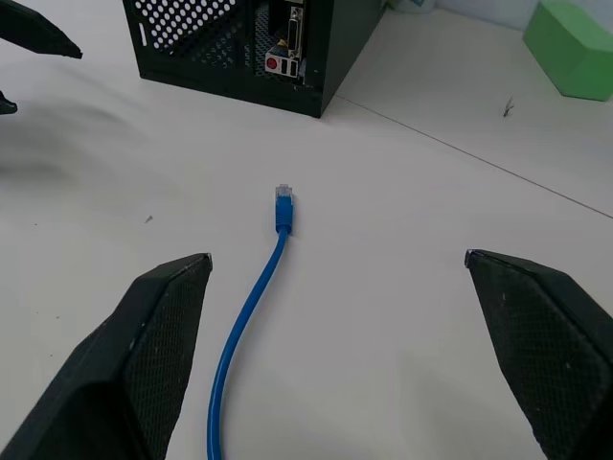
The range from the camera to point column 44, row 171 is 252 millimeters.
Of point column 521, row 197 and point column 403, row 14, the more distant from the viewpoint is point column 403, row 14.
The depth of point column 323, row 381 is 165 millimeters.
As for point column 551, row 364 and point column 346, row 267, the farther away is point column 346, row 267.
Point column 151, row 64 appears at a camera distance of 348 millimeters.
